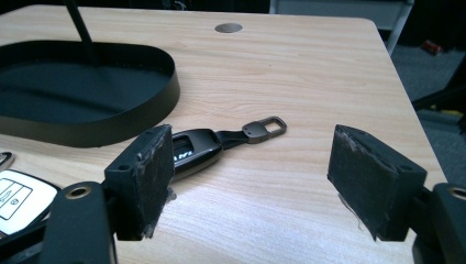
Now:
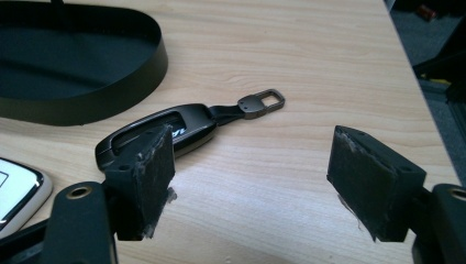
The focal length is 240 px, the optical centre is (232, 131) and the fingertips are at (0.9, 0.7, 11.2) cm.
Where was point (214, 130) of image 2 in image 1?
[219, 153]
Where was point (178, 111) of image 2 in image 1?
[187, 135]
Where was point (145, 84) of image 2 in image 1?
[158, 111]
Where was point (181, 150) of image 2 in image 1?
[188, 170]
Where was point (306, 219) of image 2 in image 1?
[305, 238]
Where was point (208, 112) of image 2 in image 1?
[214, 136]
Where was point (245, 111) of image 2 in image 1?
[249, 136]
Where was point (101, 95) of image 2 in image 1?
[118, 120]
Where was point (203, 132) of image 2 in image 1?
[209, 154]
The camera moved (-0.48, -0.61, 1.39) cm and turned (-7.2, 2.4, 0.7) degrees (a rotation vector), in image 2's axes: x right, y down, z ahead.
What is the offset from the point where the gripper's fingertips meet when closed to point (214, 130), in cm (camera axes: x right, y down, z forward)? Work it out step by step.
In image 1: (219, 153)
Lens distortion: small
Without the rotation = (219, 153) rotated by (7.2, -2.4, -0.7) degrees = (209, 123)
Shift in y = 123 − 130 = -7 px, too small to triangulate
Estimated depth ≈ 17.9 cm
Right of the camera = (x − centre x) × depth ÷ focal length = (214 − 232) × 17.9 ÷ 240 = -1.3 cm
Down from the camera = (y − centre y) × depth ÷ focal length = (130 − 131) × 17.9 ÷ 240 = -0.1 cm
Offset = (right, down, depth) − fingertips = (-1.3, -0.1, 17.9) − (0.9, 0.7, 11.2) = (-2.2, -0.8, 6.7) cm
Between the fingers? no
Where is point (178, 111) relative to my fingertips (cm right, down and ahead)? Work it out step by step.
In image 1: (187, 135)
Lens distortion: small
Without the rotation = (187, 135) rotated by (7.2, -2.4, -0.7) degrees = (176, 105)
Shift in y = 105 − 111 = -6 px, too small to triangulate
Estimated depth ≈ 18.0 cm
Right of the camera = (x − centre x) × depth ÷ focal length = (178 − 232) × 18.0 ÷ 240 = -4.0 cm
Down from the camera = (y − centre y) × depth ÷ focal length = (111 − 131) × 18.0 ÷ 240 = -1.5 cm
Offset = (right, down, depth) − fingertips = (-4.0, -1.5, 18.0) − (0.9, 0.7, 11.2) = (-4.9, -2.2, 6.8) cm
Between the fingers? no
